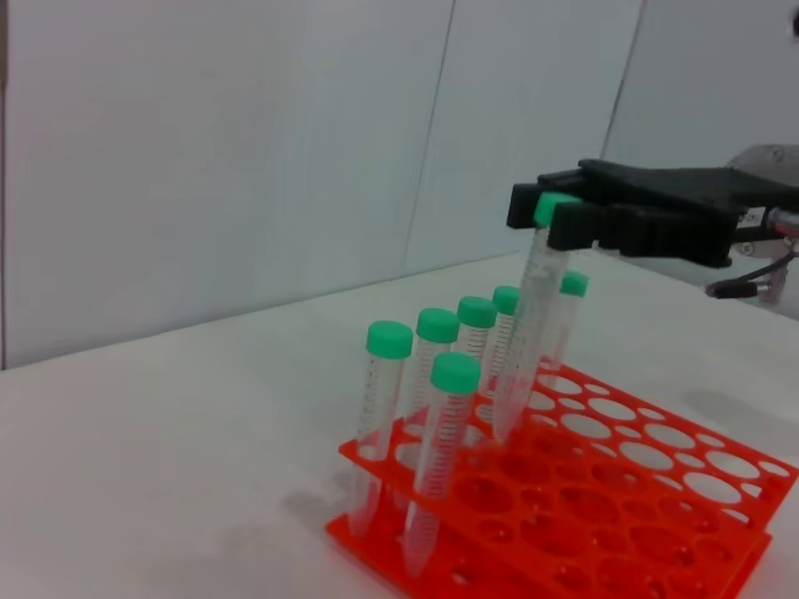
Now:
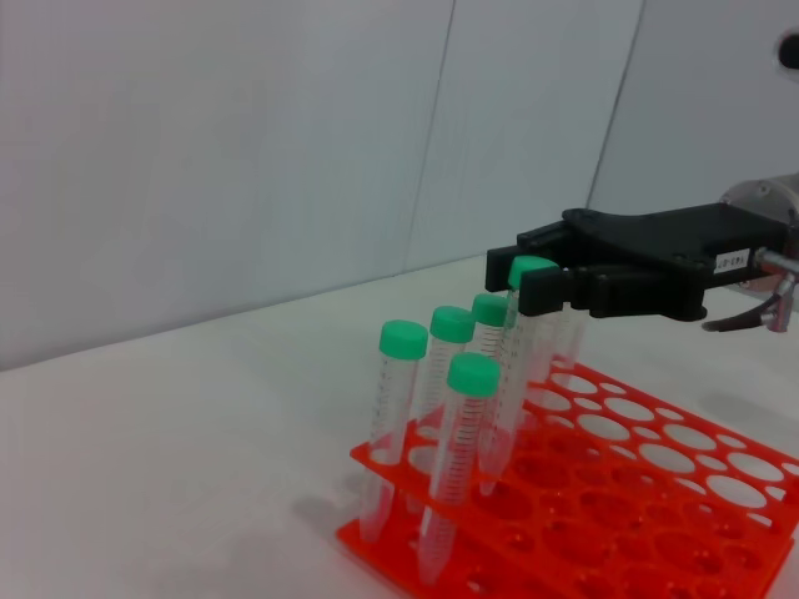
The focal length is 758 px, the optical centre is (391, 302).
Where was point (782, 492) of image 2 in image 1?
[757, 489]
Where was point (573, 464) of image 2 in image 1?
[555, 461]
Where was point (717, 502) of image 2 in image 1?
[693, 498]
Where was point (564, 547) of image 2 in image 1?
[544, 539]
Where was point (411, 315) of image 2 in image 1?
[398, 316]
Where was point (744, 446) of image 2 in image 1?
[723, 444]
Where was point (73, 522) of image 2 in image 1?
[70, 515]
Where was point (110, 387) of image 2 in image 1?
[107, 386]
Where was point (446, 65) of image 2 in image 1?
[438, 73]
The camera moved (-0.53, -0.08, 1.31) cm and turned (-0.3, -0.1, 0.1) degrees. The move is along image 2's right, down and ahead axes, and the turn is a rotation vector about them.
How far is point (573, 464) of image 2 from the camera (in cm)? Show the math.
Match in image 1: (555, 461)
Lens distortion: small
Without the rotation = (555, 461) rotated by (0.3, 0.1, -0.1) degrees = (556, 457)
Shift in x = 556 - 573 = -17 px
Pixels from centre = 556 - 391 = 165 px
Depth = (focal length · move right - pixels from centre · move ahead) / shift = (758 · (-0.53) - 165 · 1.31) / (-17) = (-401.74 - 216.15) / (-17) = -617.89 / (-17) = 36.3 cm
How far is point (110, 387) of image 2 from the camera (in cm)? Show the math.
Match in image 1: (107, 386)
Lens distortion: small
Without the rotation = (107, 386) rotated by (0.3, 0.1, -0.1) degrees = (109, 382)
Shift in y = 382 - 387 = -5 px, too small to triangulate
Estimated depth ≈ 46.3 cm
